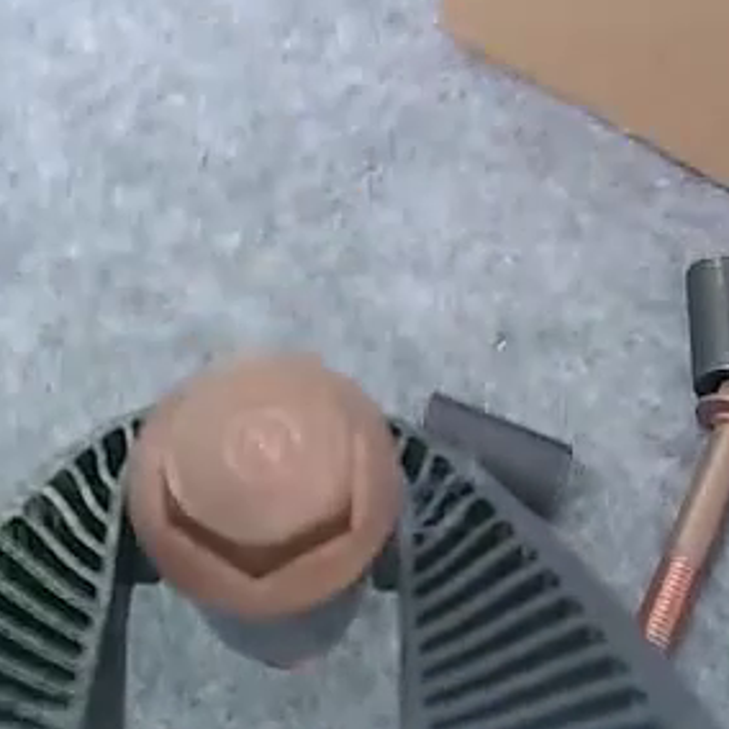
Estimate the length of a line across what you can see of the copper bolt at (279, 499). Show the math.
Physical size: about 2.5 cm
Opposite edges: (164, 398), (365, 574)
Size in pixels = sqrt((365 - 164)^2 + (574 - 398)^2) = 267 px
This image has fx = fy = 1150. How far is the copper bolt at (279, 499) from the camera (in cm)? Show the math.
Depth = focal length * physical size / size in pixels = 1150 * 2.5 / 267 = 10.8 cm
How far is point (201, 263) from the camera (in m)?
0.297
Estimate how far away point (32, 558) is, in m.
0.100
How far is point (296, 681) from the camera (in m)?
0.240
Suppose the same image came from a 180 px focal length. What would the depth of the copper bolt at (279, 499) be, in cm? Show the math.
Depth = focal length * physical size / size in pixels = 180 * 2.5 / 267 = 1.7 cm
